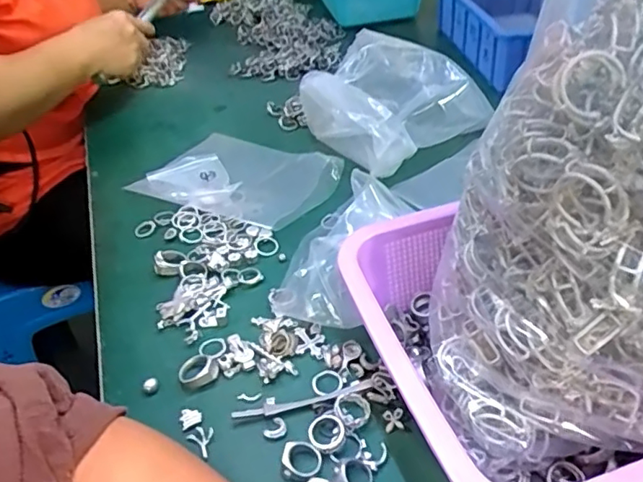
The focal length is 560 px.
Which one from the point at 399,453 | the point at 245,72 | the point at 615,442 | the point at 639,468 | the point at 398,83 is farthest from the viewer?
the point at 245,72

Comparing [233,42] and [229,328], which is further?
[233,42]

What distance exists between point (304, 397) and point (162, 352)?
117mm

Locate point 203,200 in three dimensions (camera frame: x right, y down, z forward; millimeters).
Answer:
(-115, -39, 545)

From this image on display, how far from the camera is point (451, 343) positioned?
1.035ft

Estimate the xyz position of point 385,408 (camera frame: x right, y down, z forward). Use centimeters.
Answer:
(4.2, 11.2, 36.9)

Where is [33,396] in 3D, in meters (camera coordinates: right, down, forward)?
(-0.135, 0.073, 0.264)

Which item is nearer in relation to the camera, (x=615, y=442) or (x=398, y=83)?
(x=615, y=442)

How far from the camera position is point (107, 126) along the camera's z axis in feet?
2.356

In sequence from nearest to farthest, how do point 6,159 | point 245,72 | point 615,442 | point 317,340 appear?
point 615,442
point 317,340
point 6,159
point 245,72

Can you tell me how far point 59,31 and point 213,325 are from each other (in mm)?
464

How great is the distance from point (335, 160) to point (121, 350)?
28.7cm

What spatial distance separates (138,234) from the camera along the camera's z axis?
0.535 m

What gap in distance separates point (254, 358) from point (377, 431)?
0.345ft

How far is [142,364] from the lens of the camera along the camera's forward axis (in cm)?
41.2

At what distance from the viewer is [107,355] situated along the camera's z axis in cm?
41.9

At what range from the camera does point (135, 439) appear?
29.3cm

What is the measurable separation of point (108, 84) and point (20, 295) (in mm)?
359

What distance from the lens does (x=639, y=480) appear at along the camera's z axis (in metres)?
0.241

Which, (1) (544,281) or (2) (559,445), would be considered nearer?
(1) (544,281)

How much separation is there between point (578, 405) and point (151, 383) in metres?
0.276

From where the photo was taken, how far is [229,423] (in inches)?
14.58

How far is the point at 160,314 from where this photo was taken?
446 millimetres
